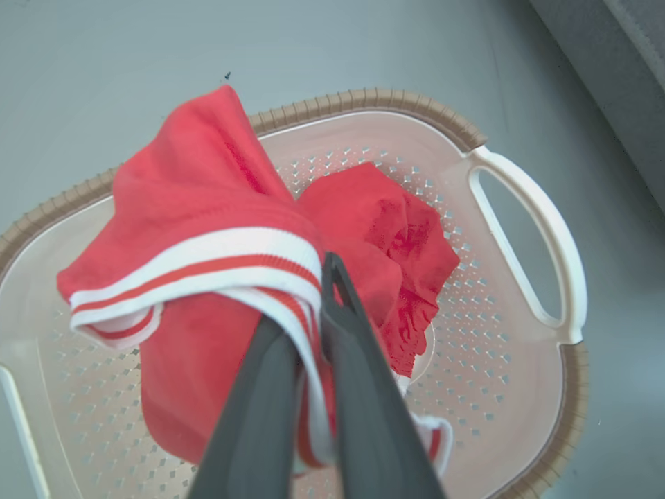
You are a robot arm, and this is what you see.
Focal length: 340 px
The depth at the cream basket seen at column 364, row 96 is 18.7 centimeters.
From the lens, the red clothing seen at column 192, row 208 is about 9.7 centimeters away.
The camera sees the spot at pixel column 196, row 141 at a depth of 11.0 centimeters.
Comparing the spot at pixel column 41, row 400 with the spot at pixel column 287, row 80, the nearer to the camera is the spot at pixel column 41, row 400.
The z-distance from the camera to the spot at pixel column 332, row 216 is 24.2 centimeters.
Measured from the camera, the spot at pixel column 102, row 451 is 20.4 centimeters away.
Seen from the camera, the spot at pixel column 145, row 92 lies at a depth of 34.3 centimeters.
From where the picture was taken, the spot at pixel column 411, row 221 is about 24.9 centimeters away.
